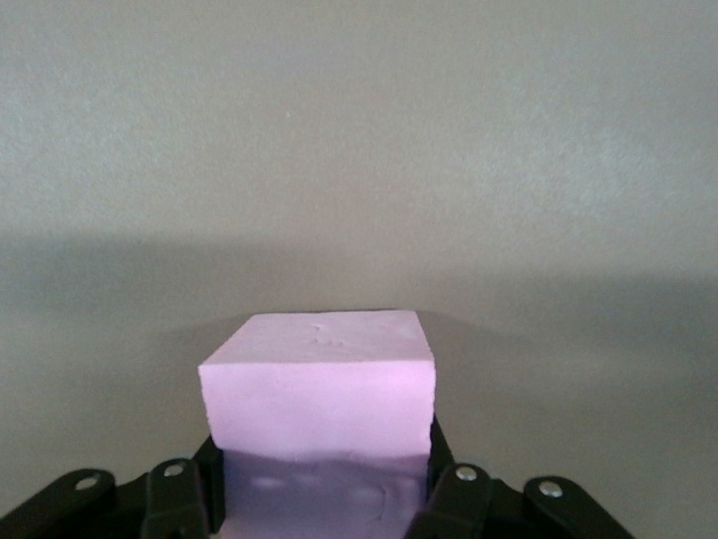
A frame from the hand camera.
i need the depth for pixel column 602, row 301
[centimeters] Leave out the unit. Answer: 17.9
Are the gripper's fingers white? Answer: No, they're black.
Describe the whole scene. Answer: A black gripper reaches in from the bottom of the view, with a pale pink or lilac block between its two fingers. Behind it is a plain greyish-beige surface with soft shadows across it. Nothing else is in view.
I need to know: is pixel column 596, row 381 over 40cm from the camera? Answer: no
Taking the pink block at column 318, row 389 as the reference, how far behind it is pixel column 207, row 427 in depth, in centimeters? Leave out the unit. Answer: 6.9
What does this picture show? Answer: It shows a pinkish block between the dark fingers of a gripper, against a plain greyish surface.
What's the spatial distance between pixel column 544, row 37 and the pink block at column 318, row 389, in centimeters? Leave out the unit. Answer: 15.3
